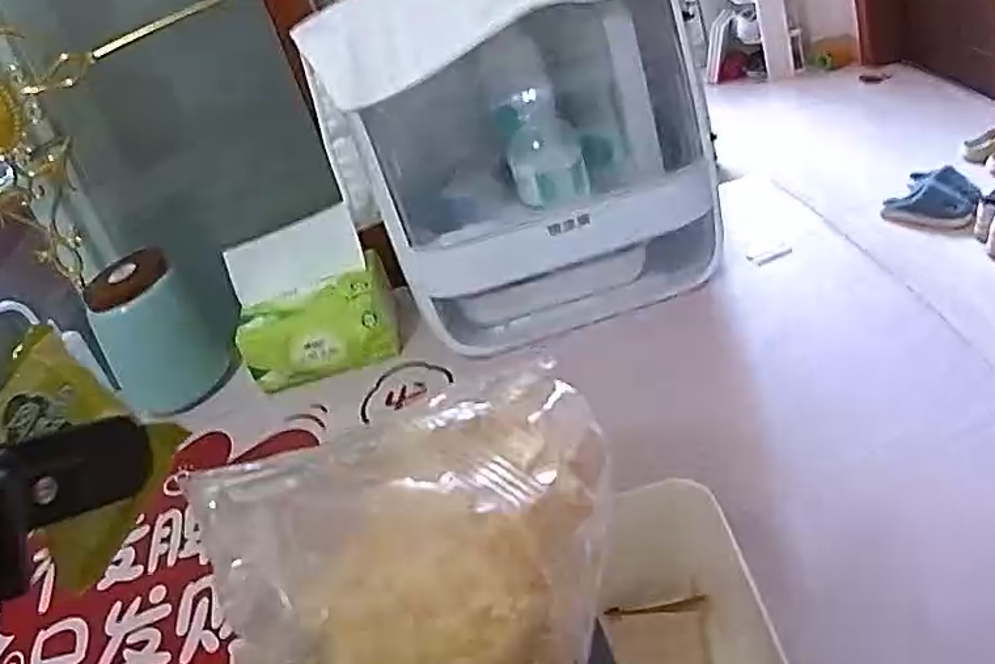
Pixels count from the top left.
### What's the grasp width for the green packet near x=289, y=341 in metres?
0.076 m.

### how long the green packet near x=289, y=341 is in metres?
0.138 m.

